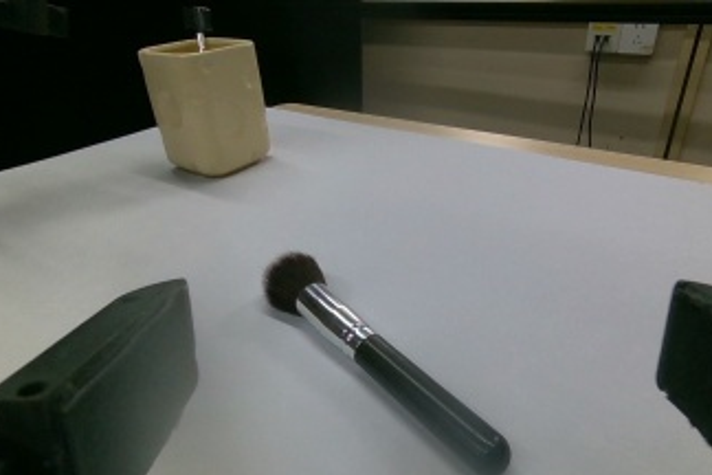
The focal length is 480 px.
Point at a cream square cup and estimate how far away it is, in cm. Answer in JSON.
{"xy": [203, 84], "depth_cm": 39.7}
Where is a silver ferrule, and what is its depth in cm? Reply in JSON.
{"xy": [339, 324], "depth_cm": 22.8}
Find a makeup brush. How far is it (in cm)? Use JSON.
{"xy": [299, 295], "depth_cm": 24.9}
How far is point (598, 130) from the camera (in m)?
1.421
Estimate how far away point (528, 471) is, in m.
0.176
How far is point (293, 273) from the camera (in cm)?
25.6
